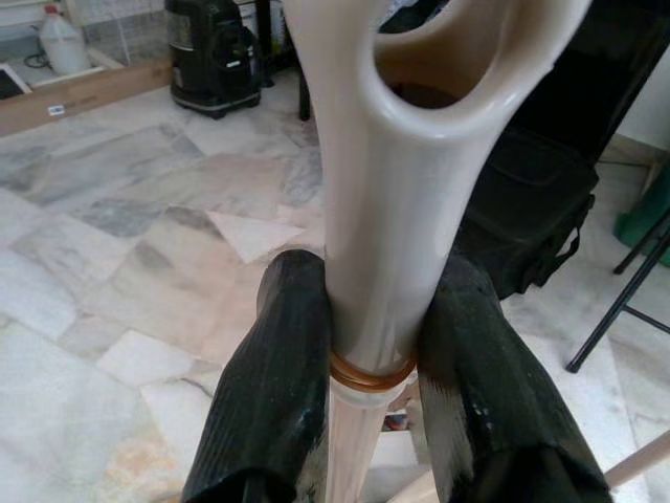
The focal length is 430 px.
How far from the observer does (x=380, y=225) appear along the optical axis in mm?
63

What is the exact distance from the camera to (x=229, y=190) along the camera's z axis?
4.289 feet

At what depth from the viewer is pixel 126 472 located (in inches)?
29.45

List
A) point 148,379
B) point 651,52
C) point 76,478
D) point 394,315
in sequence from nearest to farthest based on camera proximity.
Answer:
point 394,315
point 76,478
point 148,379
point 651,52

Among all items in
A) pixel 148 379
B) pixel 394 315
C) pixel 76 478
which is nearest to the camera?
pixel 394 315

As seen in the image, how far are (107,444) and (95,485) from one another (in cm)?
6.8

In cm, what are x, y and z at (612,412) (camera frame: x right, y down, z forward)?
(57.2, 34.2, 89.6)

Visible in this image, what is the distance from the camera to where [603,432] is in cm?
86.4

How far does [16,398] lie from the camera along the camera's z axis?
2.700 ft

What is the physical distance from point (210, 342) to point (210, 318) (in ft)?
0.211

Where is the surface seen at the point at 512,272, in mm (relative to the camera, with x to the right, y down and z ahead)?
(402, 54, 999)

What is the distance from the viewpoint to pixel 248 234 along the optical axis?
3.872 feet

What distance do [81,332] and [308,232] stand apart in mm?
598

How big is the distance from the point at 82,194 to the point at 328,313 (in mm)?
1400

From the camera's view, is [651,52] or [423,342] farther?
[651,52]

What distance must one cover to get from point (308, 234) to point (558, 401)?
1.132 meters

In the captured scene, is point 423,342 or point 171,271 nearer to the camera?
point 423,342

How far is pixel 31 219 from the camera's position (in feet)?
3.793

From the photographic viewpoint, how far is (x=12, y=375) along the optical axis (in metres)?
0.852

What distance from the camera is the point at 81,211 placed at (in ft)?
3.915

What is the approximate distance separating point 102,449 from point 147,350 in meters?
0.203

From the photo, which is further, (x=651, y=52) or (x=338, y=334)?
(x=651, y=52)

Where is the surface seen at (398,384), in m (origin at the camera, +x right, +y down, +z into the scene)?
(0.013, 0.030, 0.097)
